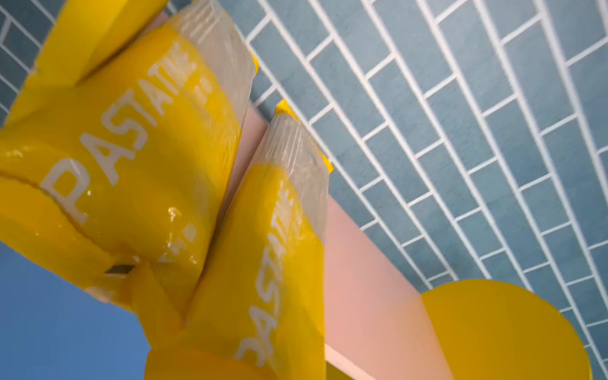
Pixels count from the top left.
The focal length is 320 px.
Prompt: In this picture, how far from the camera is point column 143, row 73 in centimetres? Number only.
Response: 12.8

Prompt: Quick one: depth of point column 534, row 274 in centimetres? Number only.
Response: 58.8

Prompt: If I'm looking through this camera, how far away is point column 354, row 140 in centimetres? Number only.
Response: 45.9

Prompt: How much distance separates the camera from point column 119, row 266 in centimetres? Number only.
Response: 9.2

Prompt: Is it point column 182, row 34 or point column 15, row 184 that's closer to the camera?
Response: point column 15, row 184

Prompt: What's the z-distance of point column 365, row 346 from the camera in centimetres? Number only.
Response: 25.3

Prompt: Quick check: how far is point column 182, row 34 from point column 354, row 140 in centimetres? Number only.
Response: 30.6

